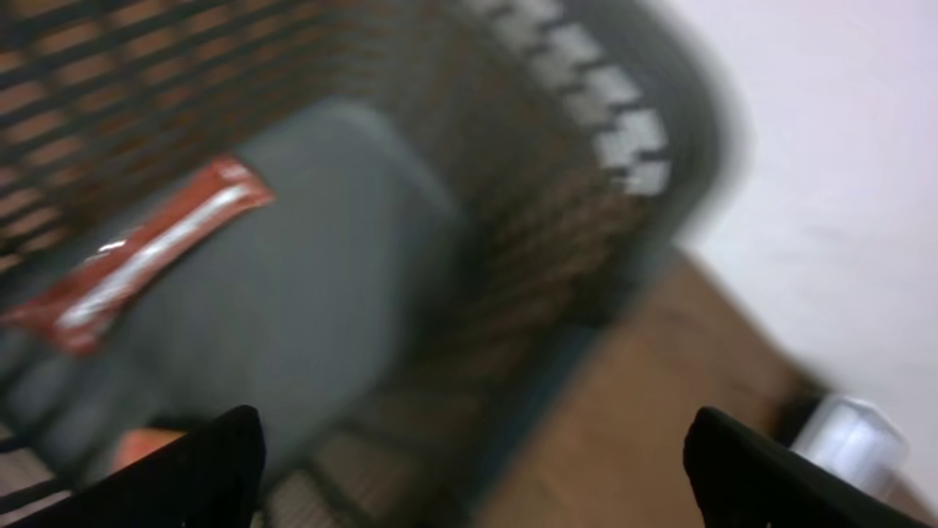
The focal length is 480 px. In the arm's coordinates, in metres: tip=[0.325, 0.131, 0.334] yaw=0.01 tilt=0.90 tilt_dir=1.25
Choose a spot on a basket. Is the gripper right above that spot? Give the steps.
Basket: at (529, 101)
Where the gripper would land: (313, 446)
Gap right in the picture ≈ 0.105 m
Gap up in the picture ≈ 0.234 m
Picture right, in the arm's axes = (cos(yaw), sin(yaw)) = (cos(0.01), sin(0.01)) = (1.000, 0.010)
Picture up, in the arm's axes = (-sin(yaw), cos(yaw)) = (-0.010, 1.000)
Move = gap right × picture right + gap up × picture up = 0.105 × (1.000, 0.010) + 0.234 × (-0.010, 1.000) = (0.103, 0.235) m
Goal = tip + move = (0.325, 0.131) + (0.103, 0.235) = (0.428, 0.366) m
Length of the move = √(0.103² + 0.235²) = 0.257 m
Lined up (within 0.02 m)? 0.257 ≥ 0.02, so no
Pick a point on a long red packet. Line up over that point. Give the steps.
Long red packet: at (69, 314)
Where the gripper would land: (313, 446)
Gap right in the picture ≈ -0.171 m
Gap up in the picture ≈ 0.081 m
Picture right, in the arm's axes = (cos(yaw), sin(yaw)) = (cos(0.01), sin(0.01)) = (1.000, 0.010)
Picture up, in the arm's axes = (-sin(yaw), cos(yaw)) = (-0.010, 1.000)
Move = gap right × picture right + gap up × picture up = -0.171 × (1.000, 0.010) + 0.081 × (-0.010, 1.000) = (-0.172, 0.079) m
Goal = tip + move = (0.325, 0.131) + (-0.172, 0.079) = (0.153, 0.210) m
Length of the move = √((-0.172)² + 0.079²) = 0.189 m
Already lined up (within 0.02 m)? 0.189 ≥ 0.02, so no
